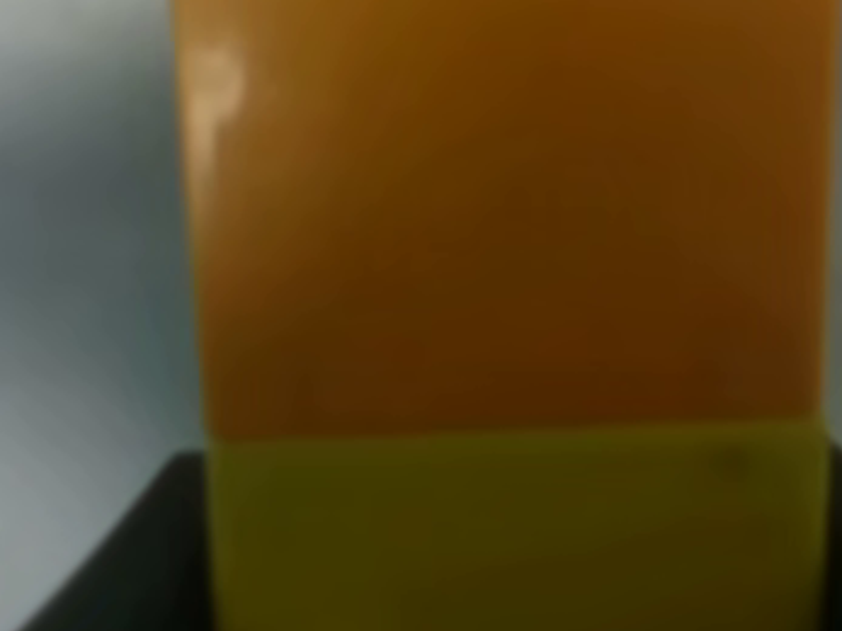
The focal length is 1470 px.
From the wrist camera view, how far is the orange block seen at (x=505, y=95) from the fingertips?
Distance is 0.040 metres.
